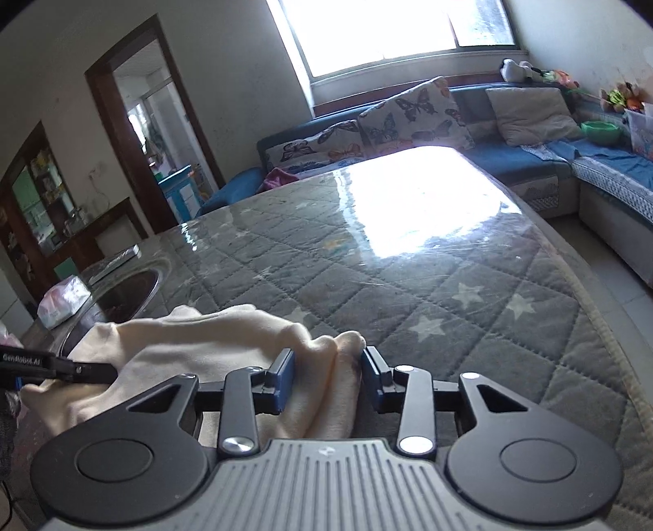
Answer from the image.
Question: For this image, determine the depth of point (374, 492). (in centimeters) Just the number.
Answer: 4.5

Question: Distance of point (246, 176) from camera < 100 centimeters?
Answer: no

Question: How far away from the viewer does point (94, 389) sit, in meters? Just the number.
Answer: 0.187

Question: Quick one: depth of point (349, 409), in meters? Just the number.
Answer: 0.129

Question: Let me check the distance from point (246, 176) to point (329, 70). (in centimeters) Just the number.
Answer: 140.0

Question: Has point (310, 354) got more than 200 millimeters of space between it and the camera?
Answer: no

